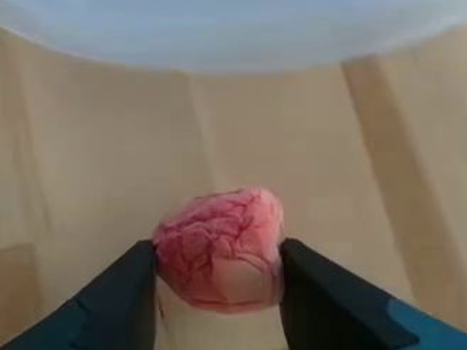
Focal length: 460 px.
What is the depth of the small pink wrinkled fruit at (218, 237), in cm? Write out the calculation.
Actual span ≈ 2.7 cm
Opposite edges: (218, 193), (218, 312)
Span in pixels = 312 − 193 = 119 px
Depth = focal length × actual span / span in pixels = 460 × 2.7 / 119 = 10.4 cm
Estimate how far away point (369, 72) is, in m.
0.132
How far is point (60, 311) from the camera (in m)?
0.071
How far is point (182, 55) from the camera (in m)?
0.132
